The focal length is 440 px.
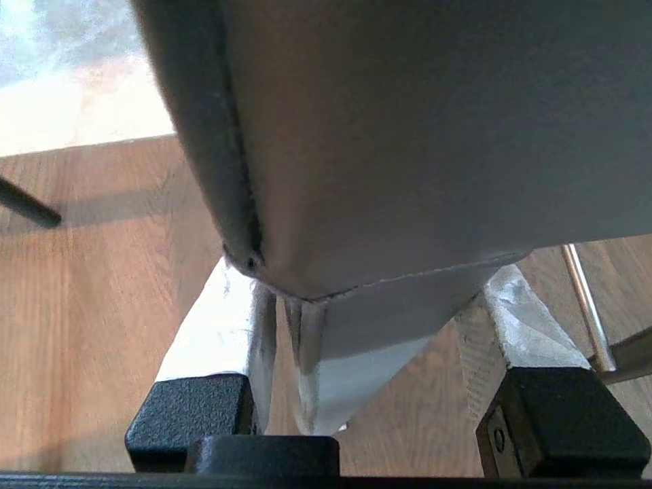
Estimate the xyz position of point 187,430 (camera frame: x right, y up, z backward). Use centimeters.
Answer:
(-2.1, -2.8, -6.6)

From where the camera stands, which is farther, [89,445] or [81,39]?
[81,39]

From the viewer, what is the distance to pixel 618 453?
0.065 metres

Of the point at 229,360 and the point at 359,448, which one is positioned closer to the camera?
the point at 229,360

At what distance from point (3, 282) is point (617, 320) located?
869 millimetres

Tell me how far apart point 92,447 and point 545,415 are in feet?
1.933

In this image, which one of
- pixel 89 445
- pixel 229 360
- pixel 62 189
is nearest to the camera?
pixel 229 360

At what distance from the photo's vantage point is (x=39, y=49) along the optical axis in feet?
2.444

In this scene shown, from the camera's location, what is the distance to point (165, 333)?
576mm

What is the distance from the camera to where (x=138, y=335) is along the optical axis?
1.884 ft

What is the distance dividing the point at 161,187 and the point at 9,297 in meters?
0.250

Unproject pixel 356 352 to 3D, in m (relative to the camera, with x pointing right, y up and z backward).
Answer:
(0.008, -0.029, -0.119)

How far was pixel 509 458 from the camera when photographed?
7.7 centimetres

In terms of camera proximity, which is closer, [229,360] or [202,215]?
[229,360]

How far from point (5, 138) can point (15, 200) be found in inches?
8.31

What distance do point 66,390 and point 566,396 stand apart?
61.1cm

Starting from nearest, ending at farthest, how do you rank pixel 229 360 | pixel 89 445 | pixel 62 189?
pixel 229 360 < pixel 89 445 < pixel 62 189

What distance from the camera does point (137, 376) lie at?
554 mm

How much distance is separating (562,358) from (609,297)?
0.698m

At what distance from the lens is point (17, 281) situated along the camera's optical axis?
23.06 inches

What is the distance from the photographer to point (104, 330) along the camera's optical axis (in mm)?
572

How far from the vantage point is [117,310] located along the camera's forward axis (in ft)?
1.916

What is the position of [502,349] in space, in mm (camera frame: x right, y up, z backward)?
(33, -20, -83)
